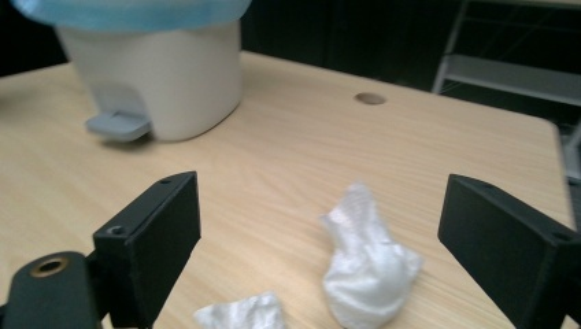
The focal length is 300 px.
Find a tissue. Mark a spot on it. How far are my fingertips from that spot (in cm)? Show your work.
Where the fingertips would meet: pixel (313, 187), depth ~ 11.2 cm
Tissue: pixel (374, 269), depth ~ 17.7 cm
Ahead = object depth - fingertip depth = 17.7 - 11.2 = 6.5 cm
Right of the fingertips ~ 4.2 cm
Down from the fingertips ~ 5.4 cm
Straight-line distance = sqrt(ahead**2 + right**2 + down**2) = sqrt(6.5**2 + 4.2**2 + 5.4**2) = 9.4 cm
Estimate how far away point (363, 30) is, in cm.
199.2
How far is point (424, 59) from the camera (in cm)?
204.4
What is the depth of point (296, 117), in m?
0.418
